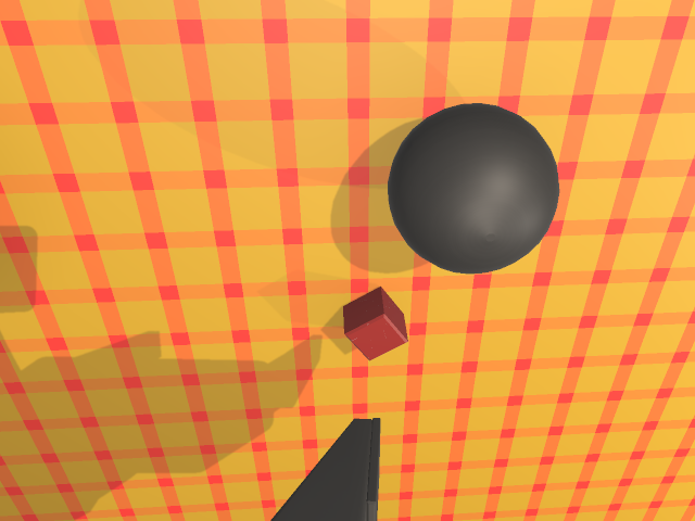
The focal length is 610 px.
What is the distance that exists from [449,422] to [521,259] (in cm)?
13.1

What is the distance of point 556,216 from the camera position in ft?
0.967

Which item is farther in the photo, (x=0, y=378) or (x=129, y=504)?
(x=129, y=504)

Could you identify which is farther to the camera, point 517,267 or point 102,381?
point 102,381

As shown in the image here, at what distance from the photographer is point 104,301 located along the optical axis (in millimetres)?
316

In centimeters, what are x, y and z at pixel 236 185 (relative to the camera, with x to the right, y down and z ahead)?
(-5.0, -3.4, 27.9)

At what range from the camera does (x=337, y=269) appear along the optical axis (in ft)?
1.016

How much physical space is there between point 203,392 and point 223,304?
0.069 m

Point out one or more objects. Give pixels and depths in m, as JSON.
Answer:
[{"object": "cube", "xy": [375, 323], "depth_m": 0.301}, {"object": "ball", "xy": [474, 188], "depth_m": 0.211}]

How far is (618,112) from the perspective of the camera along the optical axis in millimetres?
263

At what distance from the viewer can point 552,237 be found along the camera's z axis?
30.2 centimetres

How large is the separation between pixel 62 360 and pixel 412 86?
23.8cm

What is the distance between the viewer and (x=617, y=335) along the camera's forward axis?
0.345 meters

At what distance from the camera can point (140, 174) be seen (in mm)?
274

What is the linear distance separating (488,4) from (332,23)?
0.061 metres

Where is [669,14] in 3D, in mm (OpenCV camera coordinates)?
(129, -99, 239)

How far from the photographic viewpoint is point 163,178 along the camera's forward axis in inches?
10.85
